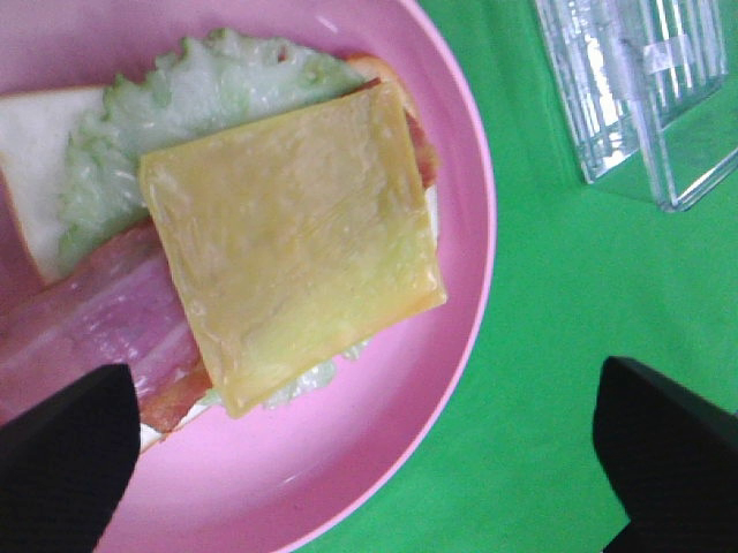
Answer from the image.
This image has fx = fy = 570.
Operator: Looking at a transparency of this image from the side where it reads correctly, is the bacon strip seen at (105,317) to the right or left?
Robot: left
Operator: Counting pixel columns from the left edge, does the yellow cheese square seen at (294,242) sit in a higher-numbered column than the bacon strip seen at (105,317)?
Robot: yes
Operator: Suppose a coordinate system puts the white bread slice seen at (29,151) at a lower x than the yellow cheese square seen at (294,242). Toward which image side, left or right, does x increase?
Robot: right
